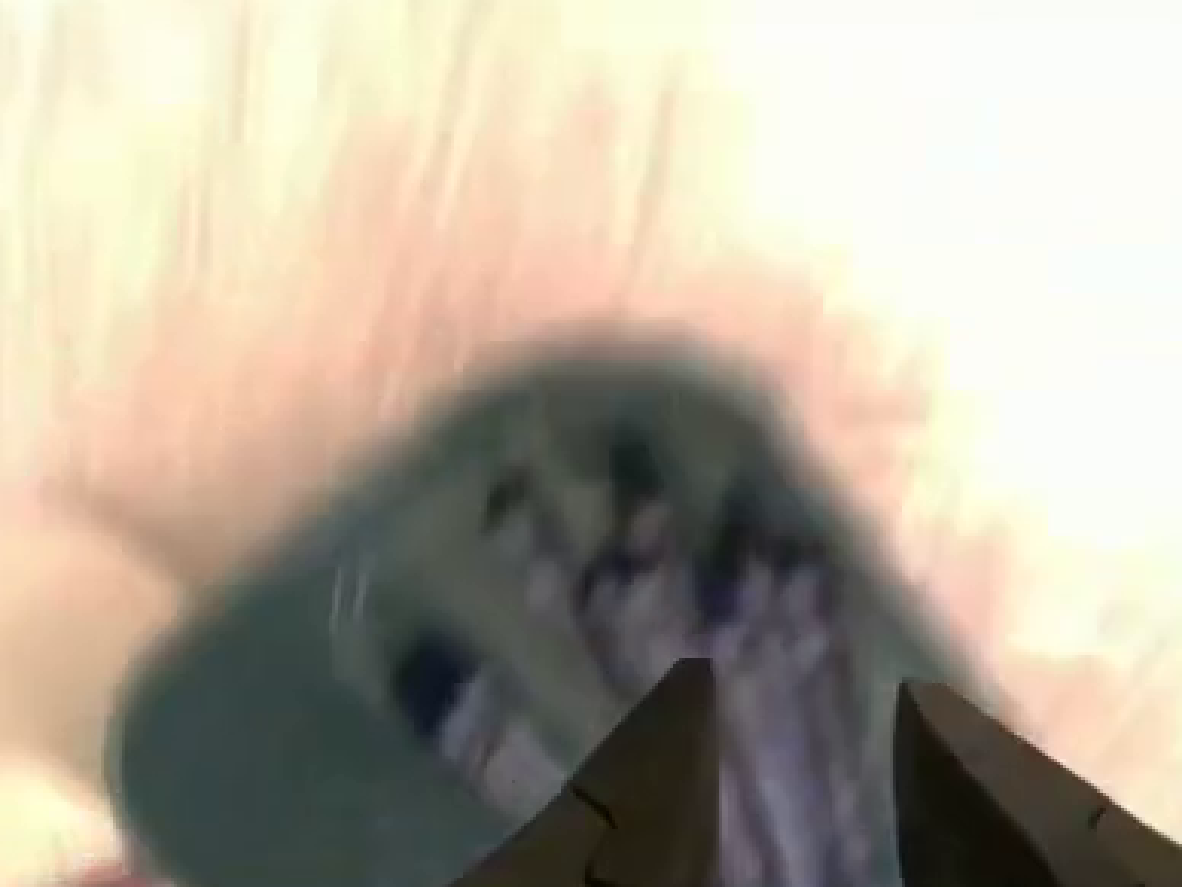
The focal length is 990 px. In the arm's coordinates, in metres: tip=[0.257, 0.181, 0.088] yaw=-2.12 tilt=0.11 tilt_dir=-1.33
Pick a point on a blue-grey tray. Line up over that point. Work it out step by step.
Blue-grey tray: at (281, 733)
Going straight down, the gripper lands at: (748, 550)
Gap right in the image: about -0.083 m
Gap up in the image: about -0.032 m
Image right, in the arm's axes = (cos(yaw), sin(yaw)) = (cos(-2.12), sin(-2.12)) = (-0.522, -0.853)
Image up, in the arm's axes = (-sin(yaw), cos(yaw)) = (0.853, -0.522)
Move = gap right * image right + gap up * image up = -0.083 * (-0.522, -0.853) + (-0.032) * (0.853, -0.522) = (0.016, 0.088) m
Goal = tip + move = (0.257, 0.181) + (0.016, 0.088) = (0.273, 0.269) m
Length of the move = sqrt(0.016^2 + 0.088^2) = 0.089 m
Lined up before moving (within 0.02 m)? 0.089 >= 0.02, so no
